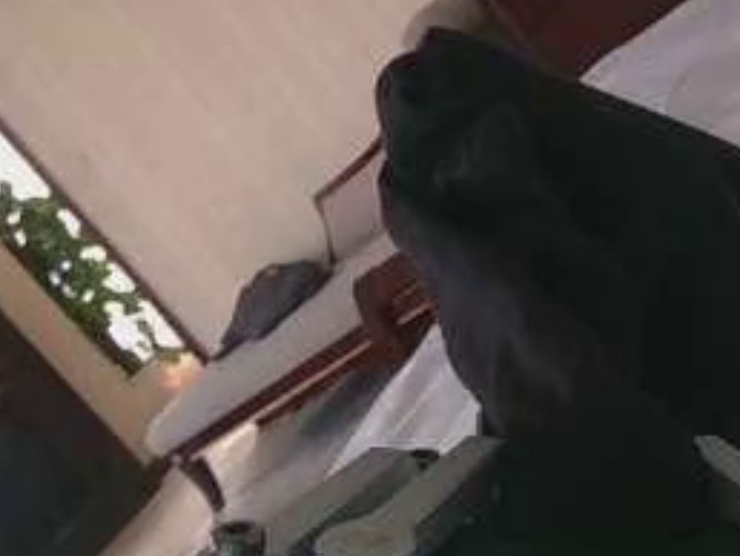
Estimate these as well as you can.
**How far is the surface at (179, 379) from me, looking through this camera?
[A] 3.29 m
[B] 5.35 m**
B

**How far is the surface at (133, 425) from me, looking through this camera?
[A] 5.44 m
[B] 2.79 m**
A

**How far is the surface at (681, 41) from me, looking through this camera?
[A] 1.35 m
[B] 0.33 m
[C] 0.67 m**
A

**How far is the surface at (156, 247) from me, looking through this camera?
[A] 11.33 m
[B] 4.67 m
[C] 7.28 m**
B

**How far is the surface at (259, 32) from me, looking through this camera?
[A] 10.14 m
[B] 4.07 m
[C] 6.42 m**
B

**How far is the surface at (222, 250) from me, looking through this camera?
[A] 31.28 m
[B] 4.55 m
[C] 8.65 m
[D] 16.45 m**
B

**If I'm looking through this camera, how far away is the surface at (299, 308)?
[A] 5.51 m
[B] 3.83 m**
B

